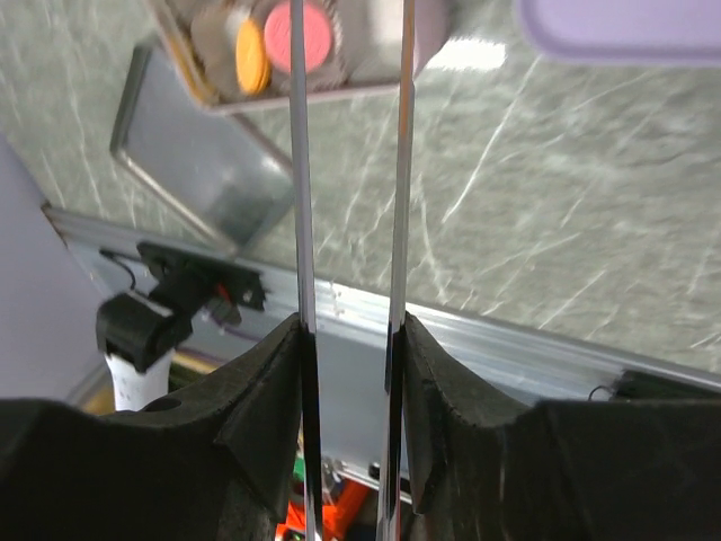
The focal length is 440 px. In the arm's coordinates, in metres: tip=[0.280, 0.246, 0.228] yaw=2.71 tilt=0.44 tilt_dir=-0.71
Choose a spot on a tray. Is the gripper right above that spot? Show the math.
Tray: at (674, 33)
Going straight down, the gripper lands at: (498, 91)
Gap right in the image ≈ 0.086 m
Gap up in the image ≈ 0.045 m
Image right, in the arm's axes = (cos(yaw), sin(yaw)) = (cos(2.71), sin(2.71)) = (-0.908, 0.418)
Image up, in the arm's axes = (-sin(yaw), cos(yaw)) = (-0.418, -0.908)
Move = gap right × image right + gap up × image up = 0.086 × (-0.908, 0.418) + 0.045 × (-0.418, -0.908) = (-0.097, -0.005) m
New position = tip + move = (0.280, 0.246) + (-0.097, -0.005) = (0.183, 0.241) m
Distance to move = √((-0.097)² + (-0.005)²) = 0.097 m
Lined up (within 0.02 m)? 0.097 ≥ 0.02, so no
